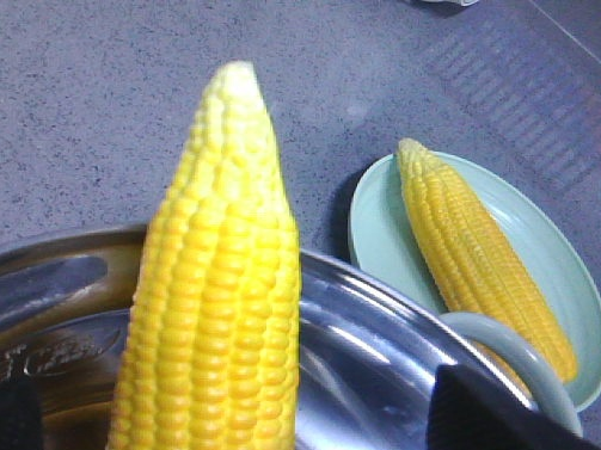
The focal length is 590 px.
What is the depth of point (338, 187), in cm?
40.7
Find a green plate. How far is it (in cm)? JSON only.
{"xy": [381, 241], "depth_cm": 38.0}
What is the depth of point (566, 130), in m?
0.585
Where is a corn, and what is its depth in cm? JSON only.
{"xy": [201, 447], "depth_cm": 12.8}
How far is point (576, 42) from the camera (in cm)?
71.5
